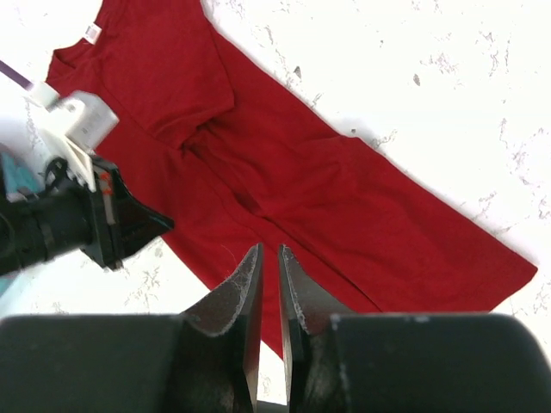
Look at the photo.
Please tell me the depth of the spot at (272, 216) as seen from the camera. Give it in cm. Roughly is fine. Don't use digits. Thirty-nine centimetres.
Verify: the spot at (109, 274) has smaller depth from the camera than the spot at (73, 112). No.
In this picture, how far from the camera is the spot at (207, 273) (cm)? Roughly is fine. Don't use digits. Forty-one centimetres.
